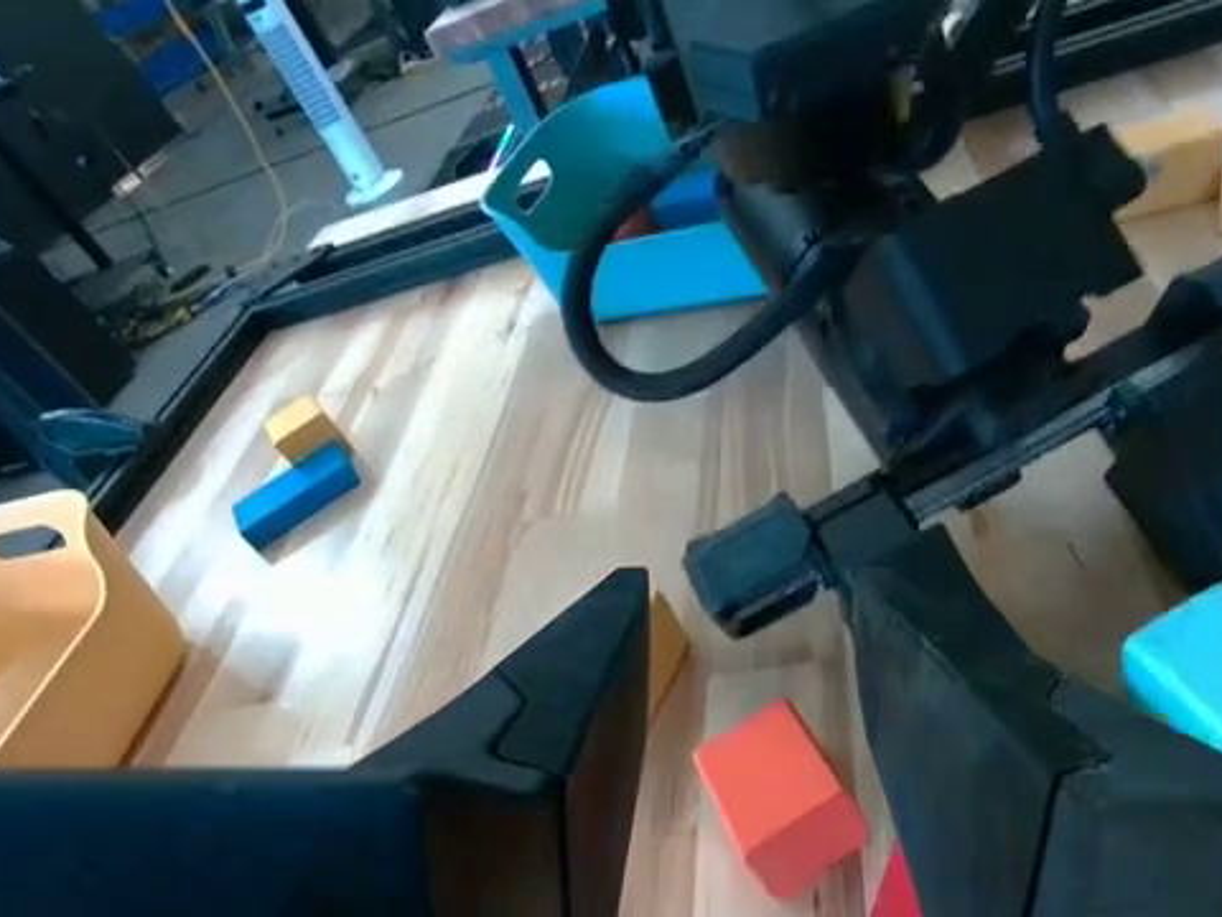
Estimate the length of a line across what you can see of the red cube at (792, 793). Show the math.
True size: about 2.9 cm
Edge pixels: (727, 835), (830, 770)
Size in pixels = sqrt((830 - 727)^2 + (835 - 770)^2) = 122 px
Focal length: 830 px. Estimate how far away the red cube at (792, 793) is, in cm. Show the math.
Distance = focal length * true size / size in pixels = 830 * 2.9 / 122 = 19.7 cm
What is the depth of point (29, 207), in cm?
358.7
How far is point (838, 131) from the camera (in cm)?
19.5
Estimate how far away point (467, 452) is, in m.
0.402
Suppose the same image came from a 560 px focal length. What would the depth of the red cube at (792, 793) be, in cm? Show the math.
Distance = focal length * true size / size in pixels = 560 * 2.9 / 122 = 13.3 cm
